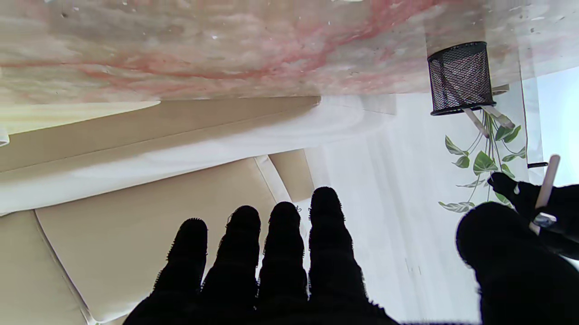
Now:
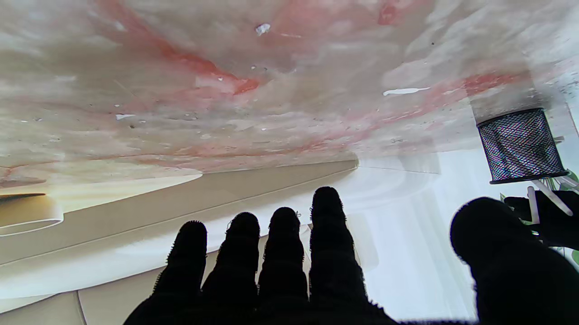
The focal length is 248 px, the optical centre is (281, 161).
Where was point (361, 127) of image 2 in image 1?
[316, 47]
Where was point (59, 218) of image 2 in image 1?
[5, 140]
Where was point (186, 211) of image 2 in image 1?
[145, 137]
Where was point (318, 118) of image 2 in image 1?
[269, 26]
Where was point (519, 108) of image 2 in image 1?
[465, 40]
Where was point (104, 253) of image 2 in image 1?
[59, 176]
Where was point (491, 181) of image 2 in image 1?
[432, 112]
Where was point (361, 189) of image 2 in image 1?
[322, 124]
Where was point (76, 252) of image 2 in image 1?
[27, 173]
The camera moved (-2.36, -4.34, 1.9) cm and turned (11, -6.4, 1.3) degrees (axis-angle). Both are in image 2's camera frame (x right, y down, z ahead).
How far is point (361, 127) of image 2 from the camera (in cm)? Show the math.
In image 1: (316, 47)
Lens distortion: small
With the camera's turn undone = (316, 47) rotated by (-11, 6.4, -1.3) degrees = (340, 98)
Disparity in y = 98 - 127 = -29 px
Pixels from centre = 98 - 161 = -63 px
Depth = (focal length × move down - pixels from centre × move ahead) / disparity = (248 × (-4.34) - (-63) × 1.9) / (-29) = (-1076.32 - (-119.7)) / (-29) = -956.62 / (-29) = 33.0 cm
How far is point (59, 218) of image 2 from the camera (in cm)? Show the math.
In image 1: (5, 140)
Lens distortion: too large to triangulate
Estimated depth ≈ 42.7 cm
